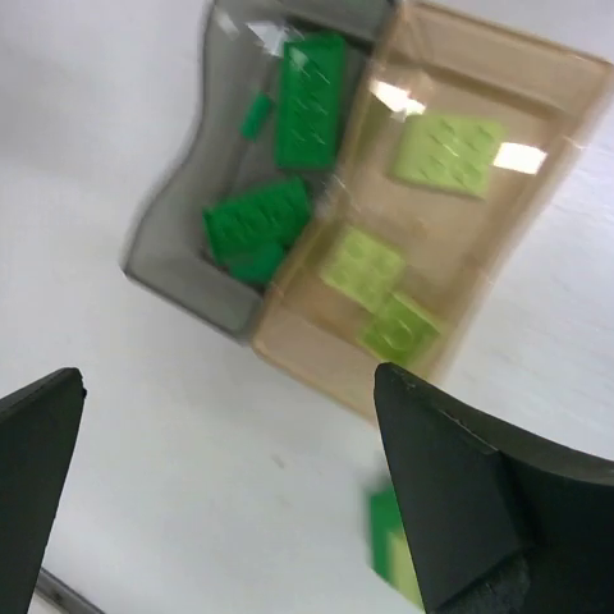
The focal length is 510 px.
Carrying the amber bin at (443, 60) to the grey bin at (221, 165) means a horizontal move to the left in the frame.
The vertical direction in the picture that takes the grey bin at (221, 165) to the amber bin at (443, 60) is up.
